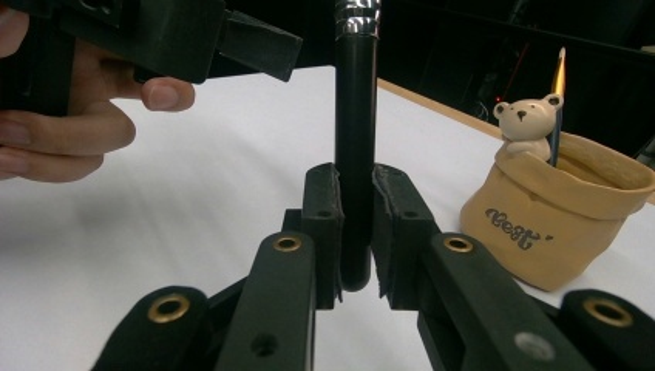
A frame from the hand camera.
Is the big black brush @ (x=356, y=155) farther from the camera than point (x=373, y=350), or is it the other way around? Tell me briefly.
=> Point (x=373, y=350) is the more distant one.
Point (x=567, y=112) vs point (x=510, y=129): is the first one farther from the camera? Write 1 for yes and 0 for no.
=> 1
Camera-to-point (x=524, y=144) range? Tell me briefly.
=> Roughly 18.8 centimetres from the viewpoint.
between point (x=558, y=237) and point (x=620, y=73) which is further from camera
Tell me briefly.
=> I'd go with point (x=620, y=73).
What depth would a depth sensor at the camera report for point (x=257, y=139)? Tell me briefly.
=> It's roughly 33.2 centimetres from the lens.
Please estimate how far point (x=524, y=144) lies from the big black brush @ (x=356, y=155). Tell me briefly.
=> Around 14.7 centimetres, point to point.
